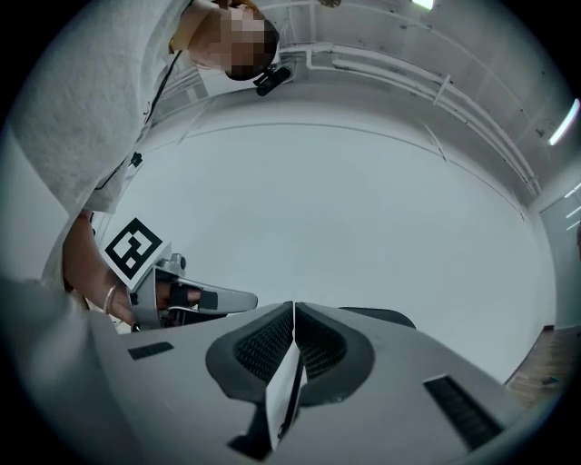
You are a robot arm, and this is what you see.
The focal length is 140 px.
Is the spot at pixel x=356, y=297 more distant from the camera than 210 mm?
yes

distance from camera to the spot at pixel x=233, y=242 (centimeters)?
approx. 54 cm

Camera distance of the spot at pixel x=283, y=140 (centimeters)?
approx. 79 cm

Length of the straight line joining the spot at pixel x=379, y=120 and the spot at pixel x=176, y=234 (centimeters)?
approx. 173 cm

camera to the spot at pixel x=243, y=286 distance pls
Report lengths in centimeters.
approx. 48 cm

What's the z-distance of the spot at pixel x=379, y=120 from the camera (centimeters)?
approx. 88 cm

